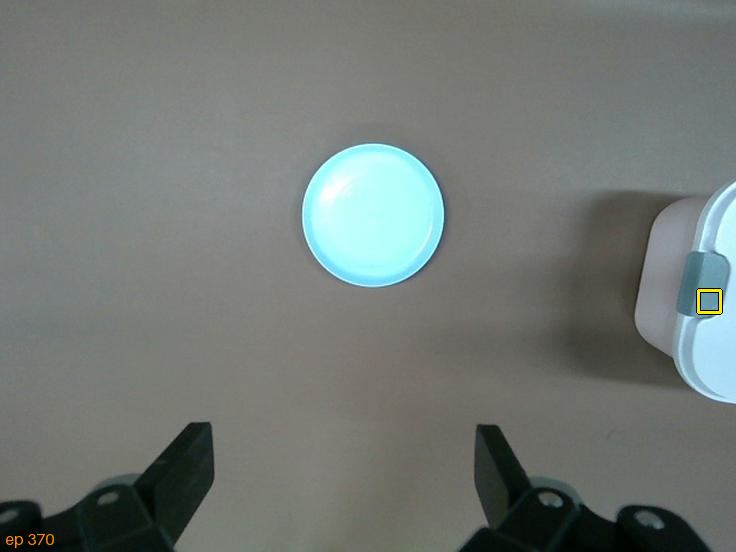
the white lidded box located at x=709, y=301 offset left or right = right: 344 mm
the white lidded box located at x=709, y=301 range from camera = 437 mm
